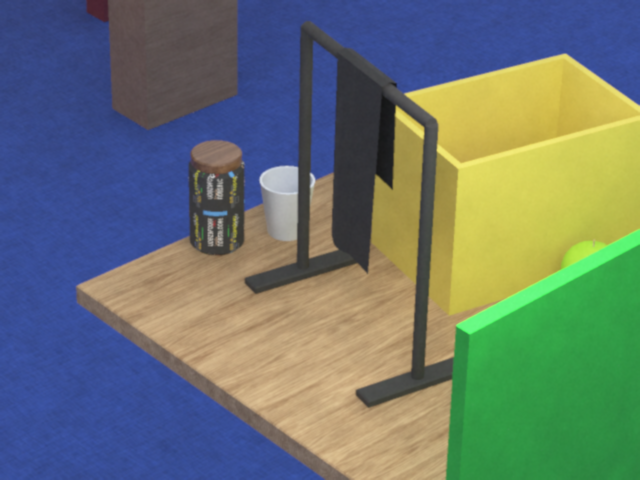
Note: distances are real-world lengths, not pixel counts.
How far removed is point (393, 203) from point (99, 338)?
1.511m

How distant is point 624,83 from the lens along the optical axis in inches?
199.60

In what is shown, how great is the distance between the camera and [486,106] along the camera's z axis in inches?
108.60

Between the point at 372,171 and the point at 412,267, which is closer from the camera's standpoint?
the point at 372,171

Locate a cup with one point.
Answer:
[282, 201]

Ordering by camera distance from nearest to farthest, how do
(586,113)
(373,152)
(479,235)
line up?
1. (373,152)
2. (479,235)
3. (586,113)

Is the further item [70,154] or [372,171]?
[70,154]

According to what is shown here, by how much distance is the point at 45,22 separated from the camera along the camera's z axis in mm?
5295

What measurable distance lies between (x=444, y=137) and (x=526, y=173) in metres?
0.195

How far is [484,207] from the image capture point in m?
2.579

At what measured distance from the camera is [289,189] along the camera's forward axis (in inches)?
110.59

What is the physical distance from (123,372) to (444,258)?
1.503 metres

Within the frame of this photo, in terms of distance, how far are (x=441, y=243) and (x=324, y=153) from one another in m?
2.147

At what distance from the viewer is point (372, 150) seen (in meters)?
2.429

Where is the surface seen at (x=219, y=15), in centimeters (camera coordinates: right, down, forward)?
(-23.8, -53.1, 481.8)

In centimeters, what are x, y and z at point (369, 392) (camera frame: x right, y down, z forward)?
(6.0, 18.5, 247.6)

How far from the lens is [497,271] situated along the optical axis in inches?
104.18

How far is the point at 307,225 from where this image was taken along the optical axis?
8.762 feet
